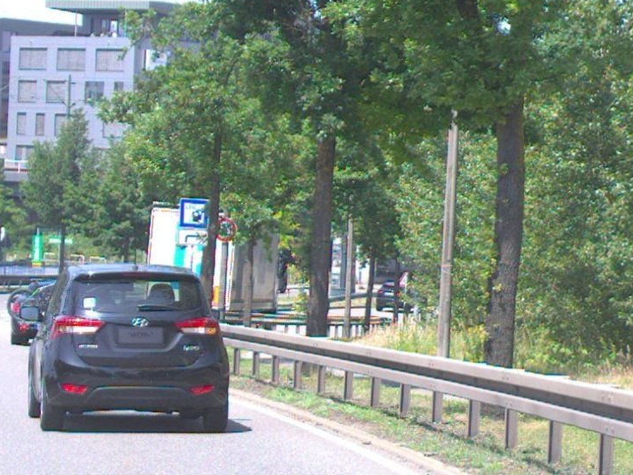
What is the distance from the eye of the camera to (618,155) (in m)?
47.7

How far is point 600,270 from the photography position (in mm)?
47778

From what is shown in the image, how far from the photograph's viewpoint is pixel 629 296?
47495 mm

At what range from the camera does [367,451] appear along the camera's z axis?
82.1ft

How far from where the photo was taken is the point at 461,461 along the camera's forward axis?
2314cm

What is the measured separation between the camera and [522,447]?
24.6 meters

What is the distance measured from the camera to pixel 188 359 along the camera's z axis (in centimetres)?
2718

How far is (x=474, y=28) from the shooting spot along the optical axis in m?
29.3

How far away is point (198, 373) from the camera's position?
1071 inches
